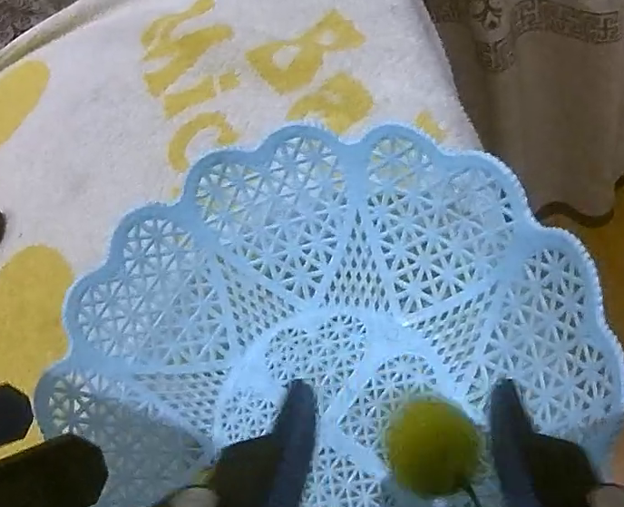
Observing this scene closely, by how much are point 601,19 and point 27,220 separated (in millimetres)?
603

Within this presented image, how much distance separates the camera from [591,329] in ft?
0.482

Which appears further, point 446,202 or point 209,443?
point 209,443

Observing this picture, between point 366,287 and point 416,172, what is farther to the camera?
point 366,287

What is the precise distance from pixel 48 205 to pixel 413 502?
31.6cm

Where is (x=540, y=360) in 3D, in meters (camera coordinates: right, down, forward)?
(0.075, 0.036, 0.172)

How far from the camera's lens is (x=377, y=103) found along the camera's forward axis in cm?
27.8

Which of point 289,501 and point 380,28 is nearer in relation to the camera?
point 289,501

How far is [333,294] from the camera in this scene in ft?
0.776

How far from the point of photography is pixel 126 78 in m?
0.385

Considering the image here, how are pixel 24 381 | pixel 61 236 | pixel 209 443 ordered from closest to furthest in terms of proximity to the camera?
pixel 209 443, pixel 24 381, pixel 61 236

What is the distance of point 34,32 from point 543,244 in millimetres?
550

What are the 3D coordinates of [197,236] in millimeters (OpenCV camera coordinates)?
(-50, -7, 237)

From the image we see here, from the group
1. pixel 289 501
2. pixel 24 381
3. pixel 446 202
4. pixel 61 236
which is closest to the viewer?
pixel 289 501

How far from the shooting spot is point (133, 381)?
0.756 feet

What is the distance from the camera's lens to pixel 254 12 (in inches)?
13.94

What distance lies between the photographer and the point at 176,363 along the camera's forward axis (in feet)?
0.784

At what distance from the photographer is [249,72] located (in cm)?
33.1

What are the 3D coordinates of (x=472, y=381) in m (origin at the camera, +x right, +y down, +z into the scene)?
(0.058, 0.047, 0.196)

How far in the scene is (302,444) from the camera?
10.4cm

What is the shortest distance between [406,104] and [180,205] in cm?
12.4

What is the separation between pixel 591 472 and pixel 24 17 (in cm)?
71.9

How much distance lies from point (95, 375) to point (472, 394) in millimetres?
154
